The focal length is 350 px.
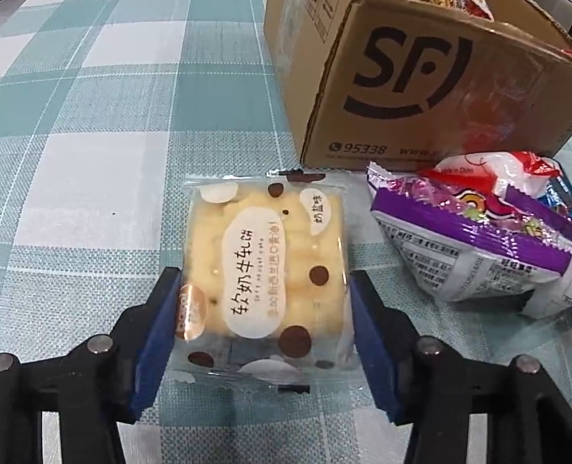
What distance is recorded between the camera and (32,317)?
0.392 feet

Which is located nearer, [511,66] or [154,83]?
[511,66]

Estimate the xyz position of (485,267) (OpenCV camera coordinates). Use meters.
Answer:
(0.076, 0.016, 0.119)

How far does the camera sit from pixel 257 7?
0.292 metres

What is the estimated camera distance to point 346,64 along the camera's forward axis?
13.1 cm

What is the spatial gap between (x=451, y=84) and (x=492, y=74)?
0.081 feet

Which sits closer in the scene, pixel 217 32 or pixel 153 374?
pixel 153 374

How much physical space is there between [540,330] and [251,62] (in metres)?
0.262

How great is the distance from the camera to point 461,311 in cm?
15.6

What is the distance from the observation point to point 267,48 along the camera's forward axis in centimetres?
25.0

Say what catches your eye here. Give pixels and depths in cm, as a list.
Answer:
- open cardboard box (416, 68): 13.4 cm
- yellow nougat cake packet (265, 269): 11.7 cm
- checked desk (44, 112): 17.9 cm

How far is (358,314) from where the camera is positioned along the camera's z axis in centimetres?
10.7

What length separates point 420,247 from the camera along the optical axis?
127mm

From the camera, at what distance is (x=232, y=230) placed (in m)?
0.123

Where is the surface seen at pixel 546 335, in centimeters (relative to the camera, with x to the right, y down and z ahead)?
(14.7, 6.4, 15.3)

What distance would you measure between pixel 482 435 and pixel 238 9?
1.216 feet

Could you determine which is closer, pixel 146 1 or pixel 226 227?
pixel 226 227

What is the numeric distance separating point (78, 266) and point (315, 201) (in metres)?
0.106
